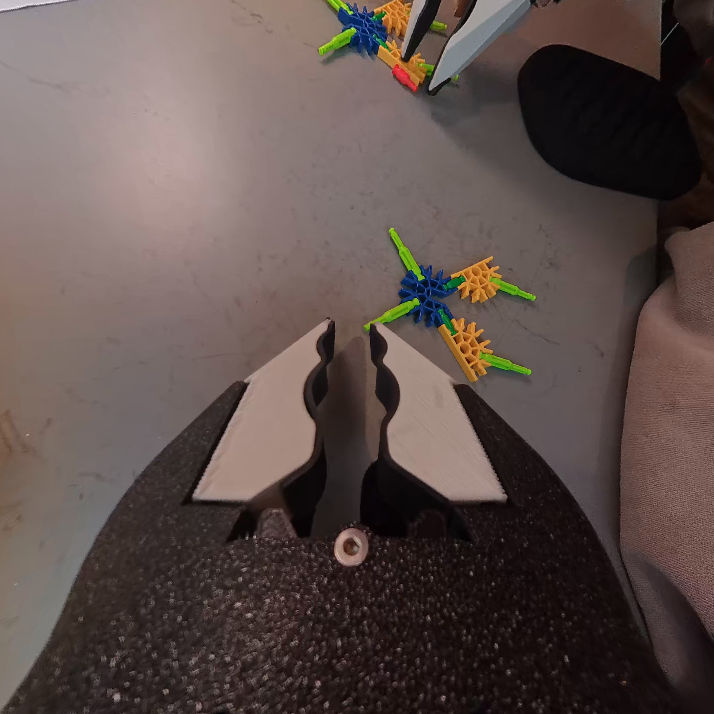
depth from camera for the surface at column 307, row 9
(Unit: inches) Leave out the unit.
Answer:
8.4
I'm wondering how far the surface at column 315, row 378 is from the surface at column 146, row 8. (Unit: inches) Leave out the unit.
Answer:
10.0
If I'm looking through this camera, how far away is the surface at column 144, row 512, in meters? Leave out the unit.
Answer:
0.060
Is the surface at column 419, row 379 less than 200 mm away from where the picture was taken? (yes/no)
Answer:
Yes.
